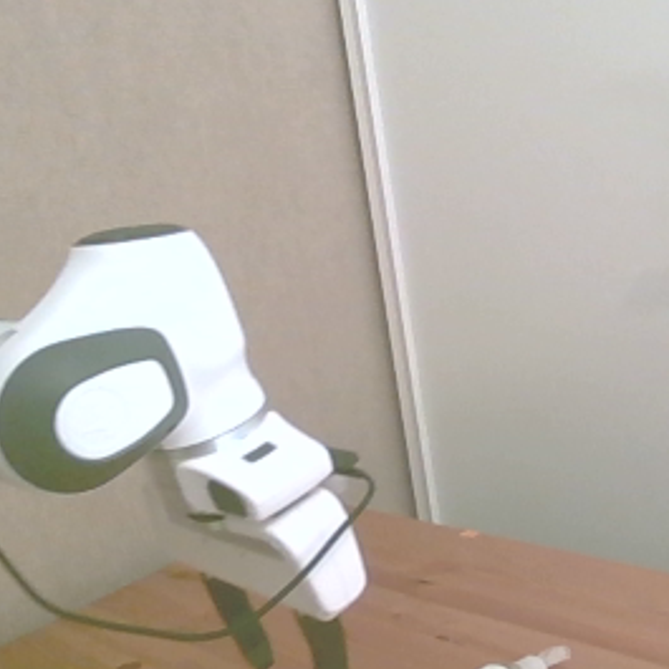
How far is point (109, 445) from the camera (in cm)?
54.8
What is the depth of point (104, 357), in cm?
54.2
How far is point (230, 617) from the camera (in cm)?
74.6
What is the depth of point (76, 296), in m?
0.56
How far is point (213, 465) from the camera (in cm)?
61.5
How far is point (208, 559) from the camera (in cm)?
70.8
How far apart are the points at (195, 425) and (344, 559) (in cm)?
12.5
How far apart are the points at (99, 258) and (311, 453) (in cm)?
17.0
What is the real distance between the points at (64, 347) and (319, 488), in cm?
17.7
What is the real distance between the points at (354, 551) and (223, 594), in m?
0.16
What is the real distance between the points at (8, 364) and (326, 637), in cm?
27.7
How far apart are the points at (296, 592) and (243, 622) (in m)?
0.13
